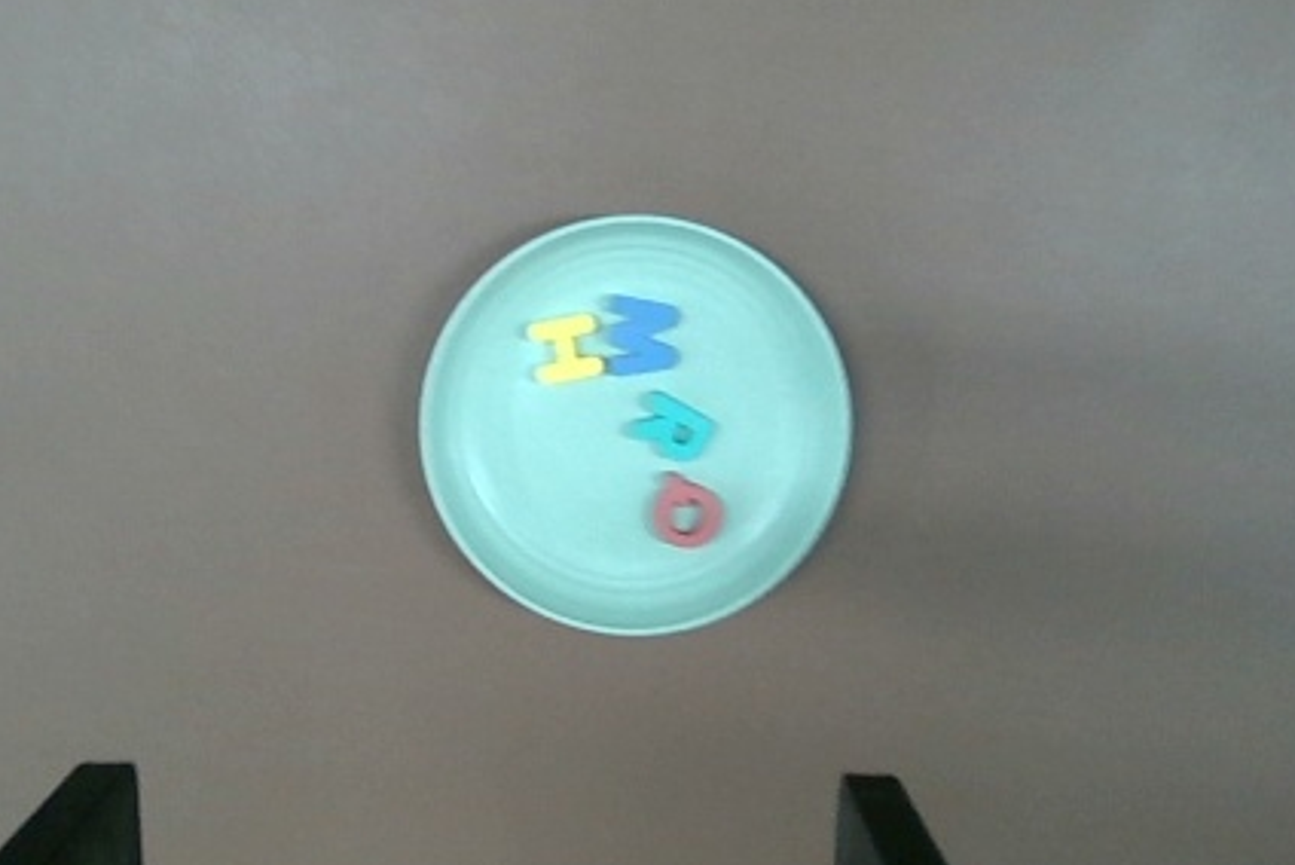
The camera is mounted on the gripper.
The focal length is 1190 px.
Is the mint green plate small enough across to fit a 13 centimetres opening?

No.

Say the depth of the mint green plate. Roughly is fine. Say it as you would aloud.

Fifty-eight centimetres.

